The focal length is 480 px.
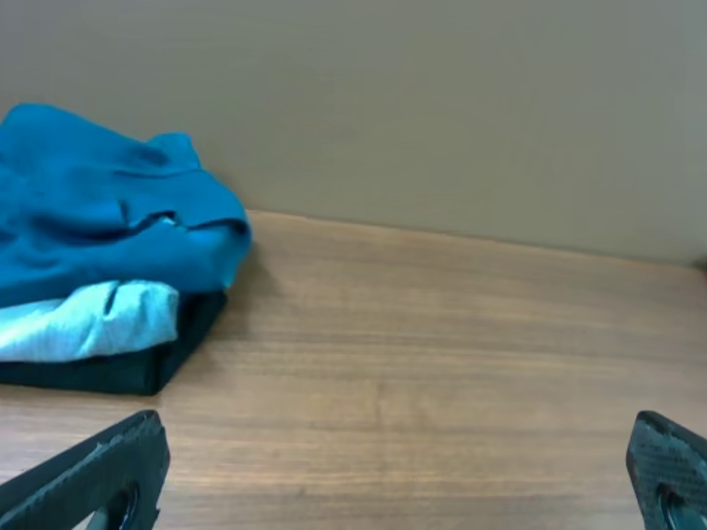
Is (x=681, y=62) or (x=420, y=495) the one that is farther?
(x=681, y=62)

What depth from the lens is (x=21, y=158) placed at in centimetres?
41.2

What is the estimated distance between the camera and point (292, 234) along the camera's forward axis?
58.5 cm

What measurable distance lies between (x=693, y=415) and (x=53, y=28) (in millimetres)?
730

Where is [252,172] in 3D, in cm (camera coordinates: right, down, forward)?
(-12.1, -11.2, 59.6)

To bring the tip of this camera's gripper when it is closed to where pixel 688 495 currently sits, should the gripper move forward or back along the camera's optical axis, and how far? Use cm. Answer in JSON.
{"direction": "back", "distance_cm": 2.3}

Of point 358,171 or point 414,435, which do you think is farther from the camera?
point 358,171

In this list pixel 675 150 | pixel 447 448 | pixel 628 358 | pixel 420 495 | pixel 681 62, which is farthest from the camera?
pixel 675 150

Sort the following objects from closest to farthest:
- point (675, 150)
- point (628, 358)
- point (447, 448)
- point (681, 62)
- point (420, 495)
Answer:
point (420, 495), point (447, 448), point (628, 358), point (681, 62), point (675, 150)

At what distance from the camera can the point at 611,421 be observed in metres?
0.40

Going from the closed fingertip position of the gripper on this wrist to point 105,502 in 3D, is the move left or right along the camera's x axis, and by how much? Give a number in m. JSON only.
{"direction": "left", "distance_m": 0.049}

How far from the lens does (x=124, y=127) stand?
22.00 inches

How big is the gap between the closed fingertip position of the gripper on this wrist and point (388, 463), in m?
0.27

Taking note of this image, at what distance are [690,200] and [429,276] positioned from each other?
41.1 cm

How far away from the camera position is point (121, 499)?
8.6cm

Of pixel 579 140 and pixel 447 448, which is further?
pixel 579 140

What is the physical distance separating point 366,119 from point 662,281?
475 millimetres

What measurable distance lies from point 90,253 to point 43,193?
0.06m

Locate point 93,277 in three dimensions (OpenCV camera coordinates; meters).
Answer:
(-0.176, 0.009, 0.343)

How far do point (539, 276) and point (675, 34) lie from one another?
31.7 centimetres

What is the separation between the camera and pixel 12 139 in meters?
0.42

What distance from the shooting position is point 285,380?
15.43 inches

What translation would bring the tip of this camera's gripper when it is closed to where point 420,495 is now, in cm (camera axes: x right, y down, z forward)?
(3.7, 12.4, 22.7)

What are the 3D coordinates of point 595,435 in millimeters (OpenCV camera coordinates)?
(207, 146, 388)

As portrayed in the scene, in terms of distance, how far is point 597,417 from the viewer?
40.5 centimetres

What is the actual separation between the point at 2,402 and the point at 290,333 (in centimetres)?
20.6

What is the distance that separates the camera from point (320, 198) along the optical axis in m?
0.62
